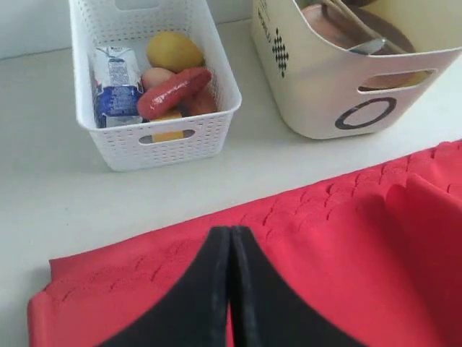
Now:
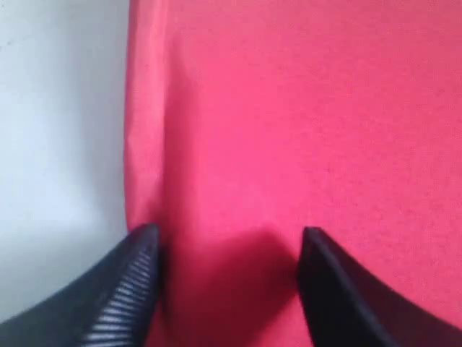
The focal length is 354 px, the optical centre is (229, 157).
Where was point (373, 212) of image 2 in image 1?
out of view
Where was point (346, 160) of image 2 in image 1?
out of view
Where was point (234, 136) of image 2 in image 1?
out of view
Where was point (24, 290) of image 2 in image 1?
out of view
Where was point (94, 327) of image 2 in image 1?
on the gripper
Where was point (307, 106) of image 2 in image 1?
out of view
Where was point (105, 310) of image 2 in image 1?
on the gripper
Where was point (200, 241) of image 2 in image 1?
out of view
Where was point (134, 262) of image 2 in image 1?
on the gripper
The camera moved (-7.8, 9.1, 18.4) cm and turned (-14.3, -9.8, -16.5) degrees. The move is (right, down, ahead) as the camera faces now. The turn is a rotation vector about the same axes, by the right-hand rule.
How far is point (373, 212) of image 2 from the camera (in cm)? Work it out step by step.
Same point in image 1: out of view, so can't triangulate
Estimated depth ≈ 13.2 cm
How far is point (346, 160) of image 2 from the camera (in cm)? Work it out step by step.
Same point in image 1: out of view, so can't triangulate
Estimated depth ≈ 13.7 cm
